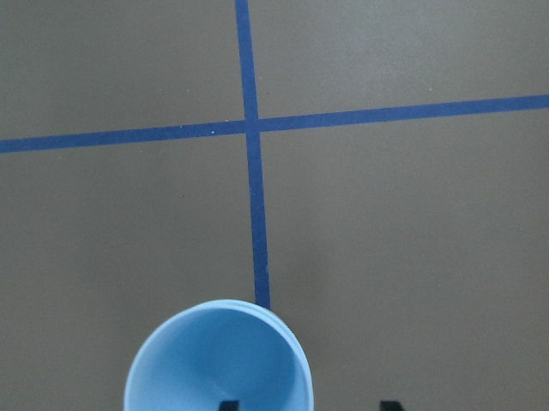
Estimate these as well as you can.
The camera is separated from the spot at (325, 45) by 29.9 cm.
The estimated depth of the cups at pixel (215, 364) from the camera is 25.8 cm.
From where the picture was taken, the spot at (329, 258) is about 27.3 cm away.
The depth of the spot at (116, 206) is 28.5 cm.
